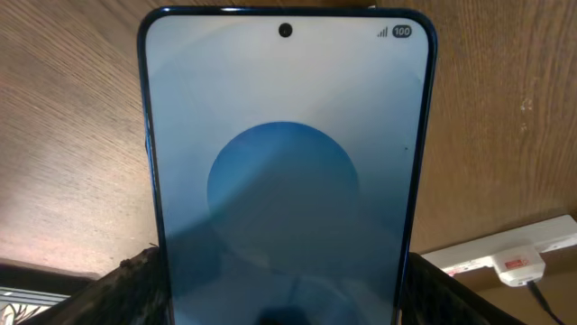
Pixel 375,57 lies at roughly 6.8 cm from the camera.
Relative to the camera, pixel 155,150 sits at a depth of 7.8 cm.
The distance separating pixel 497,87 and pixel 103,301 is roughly 22.2 cm.
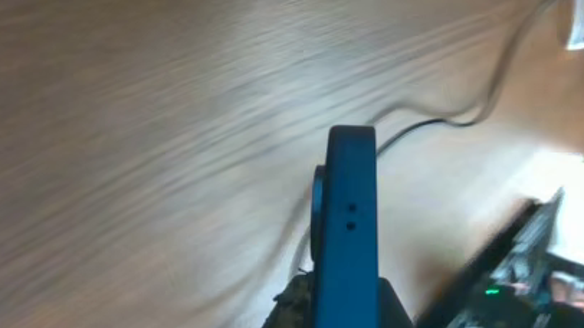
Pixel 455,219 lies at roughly 48.6 cm from the camera.
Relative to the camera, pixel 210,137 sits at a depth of 23.8 cm.
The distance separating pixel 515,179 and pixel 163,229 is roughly 48.7 cm.
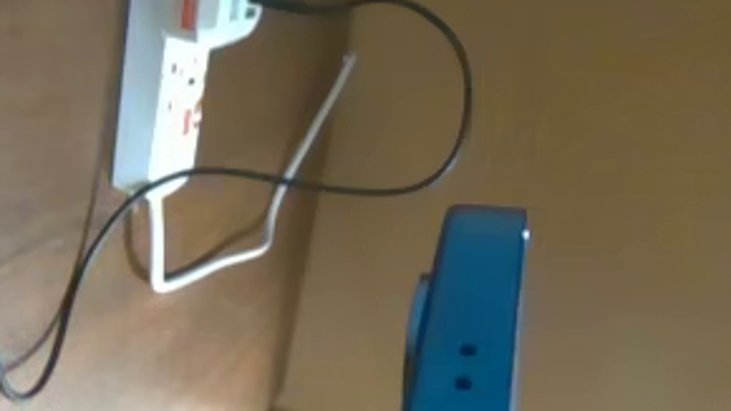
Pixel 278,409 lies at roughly 101.8 cm from the camera.
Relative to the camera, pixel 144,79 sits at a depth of 48.8 cm.
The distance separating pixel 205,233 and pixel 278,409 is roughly 41.9 cm.
